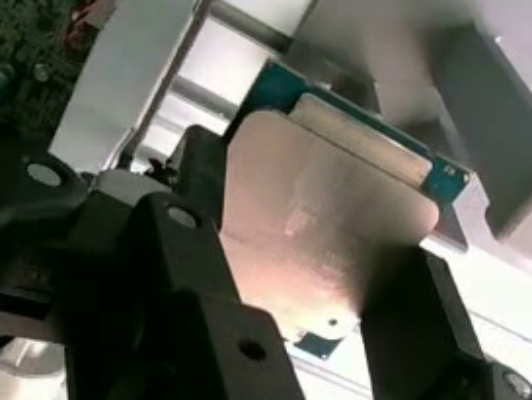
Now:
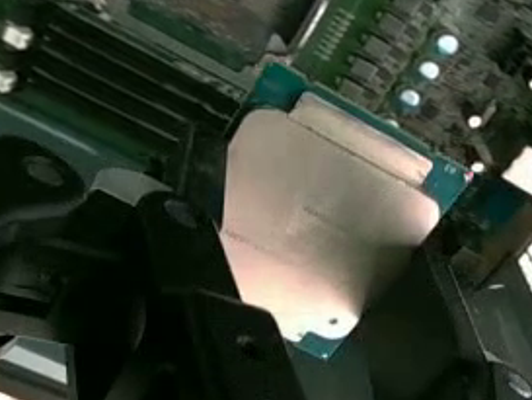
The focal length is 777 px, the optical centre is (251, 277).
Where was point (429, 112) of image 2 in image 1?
out of view
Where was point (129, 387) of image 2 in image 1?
on the gripper
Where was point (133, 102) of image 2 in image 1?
out of view
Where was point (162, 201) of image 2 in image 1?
on the gripper
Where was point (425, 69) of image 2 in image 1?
out of view
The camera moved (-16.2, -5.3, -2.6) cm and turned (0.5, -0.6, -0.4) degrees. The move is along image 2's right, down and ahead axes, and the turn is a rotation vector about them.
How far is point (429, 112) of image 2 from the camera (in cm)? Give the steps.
In image 1: out of view, so can't triangulate
Estimated depth ~ 33.1 cm
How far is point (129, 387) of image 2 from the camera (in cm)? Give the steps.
In image 1: it moves with the camera, so can't triangulate
Estimated depth ~ 9.4 cm
